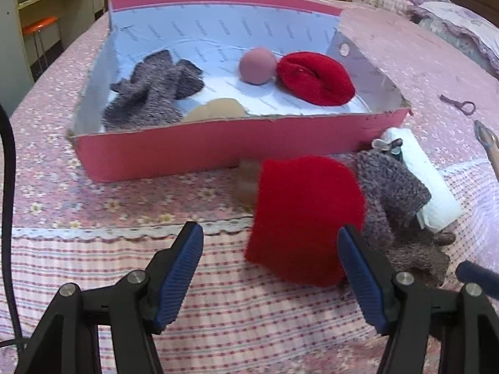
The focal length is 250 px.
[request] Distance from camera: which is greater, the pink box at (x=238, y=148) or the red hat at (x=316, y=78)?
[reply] the red hat
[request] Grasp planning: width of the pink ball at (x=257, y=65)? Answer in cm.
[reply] 3.8 cm
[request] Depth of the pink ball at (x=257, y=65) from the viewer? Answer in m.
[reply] 0.236 m
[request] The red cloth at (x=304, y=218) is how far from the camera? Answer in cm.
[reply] 13.2 cm
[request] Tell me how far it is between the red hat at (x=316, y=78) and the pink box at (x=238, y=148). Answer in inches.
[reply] 4.9 in
